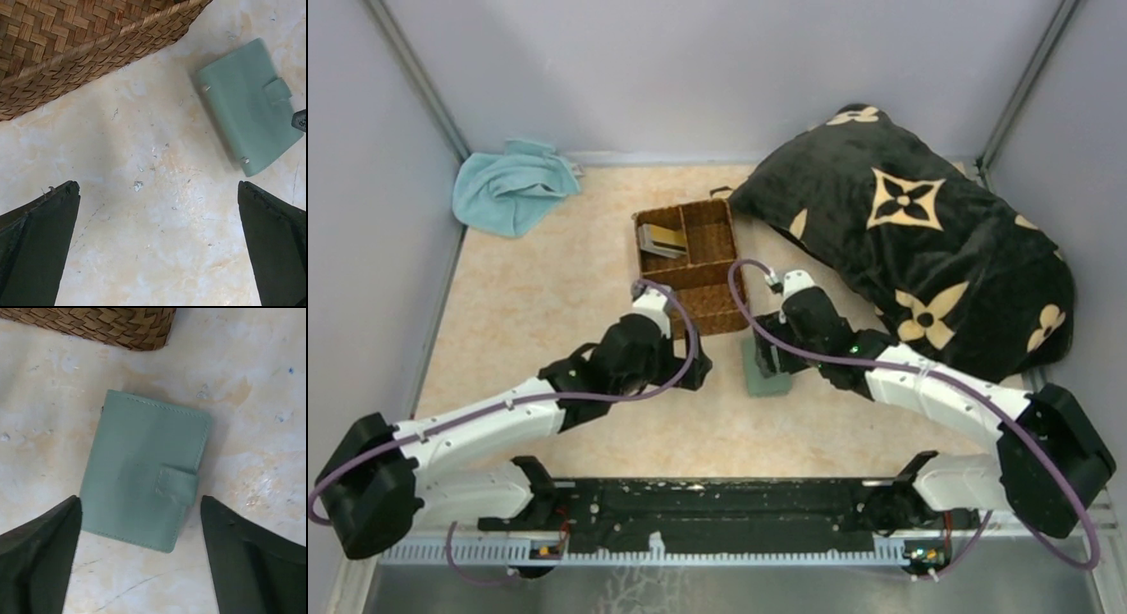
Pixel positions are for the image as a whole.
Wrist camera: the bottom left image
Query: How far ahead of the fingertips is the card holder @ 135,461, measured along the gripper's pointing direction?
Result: about 1.8 inches
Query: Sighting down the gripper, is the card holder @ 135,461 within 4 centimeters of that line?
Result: yep
